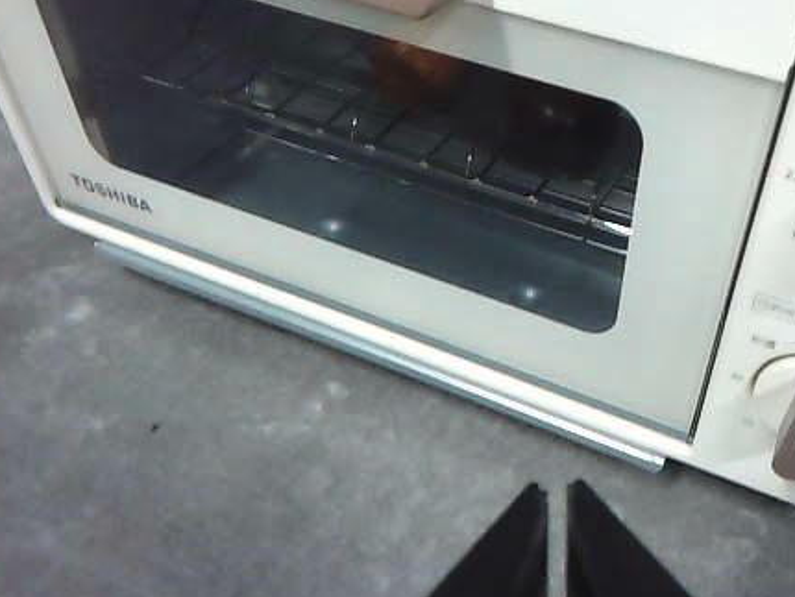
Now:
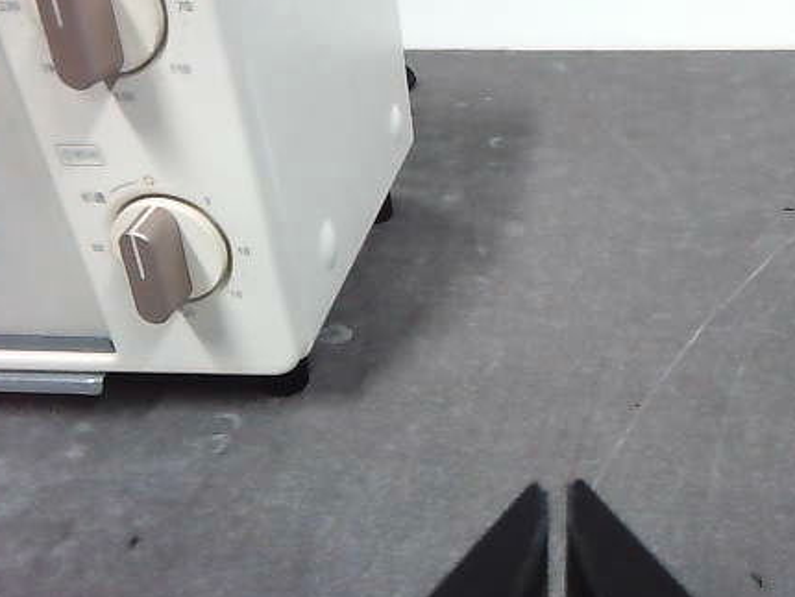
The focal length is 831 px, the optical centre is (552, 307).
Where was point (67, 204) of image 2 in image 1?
[730, 337]
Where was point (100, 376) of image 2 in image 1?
[662, 458]
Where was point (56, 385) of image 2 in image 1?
[617, 451]
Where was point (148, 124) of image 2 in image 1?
out of view
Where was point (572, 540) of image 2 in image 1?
on the gripper
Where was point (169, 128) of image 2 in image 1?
out of view
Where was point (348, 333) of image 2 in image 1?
out of view
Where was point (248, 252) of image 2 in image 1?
out of view
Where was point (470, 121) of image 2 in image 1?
out of view
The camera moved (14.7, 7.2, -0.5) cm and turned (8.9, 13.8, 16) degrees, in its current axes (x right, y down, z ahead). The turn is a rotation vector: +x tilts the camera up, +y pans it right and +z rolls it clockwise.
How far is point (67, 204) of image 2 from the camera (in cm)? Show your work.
Match in image 1: (730, 337)
Lens distortion: small
With the camera's turn undone = (730, 337) rotated by (-8.9, -13.8, -16) degrees = (550, 442)
Disparity in x = 550 - 67 = 483 px
Pixels from centre = 550 - 552 = -2 px
Depth = (focal length * move right - pixels from centre * move ahead) / disparity = (831 * 14.7 - (-2) * (-0.5)) / 483 = (12215.7 - 1) / 483 = 12214.7 / 483 = 25.3 cm
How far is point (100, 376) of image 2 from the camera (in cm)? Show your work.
Match in image 1: (662, 458)
Lens distortion: small
With the camera's turn undone = (662, 458) rotated by (-8.9, -13.8, -16) degrees = (521, 584)
Disparity in x = 521 - 100 = 421 px
Pixels from centre = 521 - 552 = -31 px
Depth = (focal length * move right - pixels from centre * move ahead) / disparity = (831 * 14.7 - (-31) * (-0.5)) / 421 = (12215.7 - 15.5) / 421 = 12200.2 / 421 = 29.0 cm
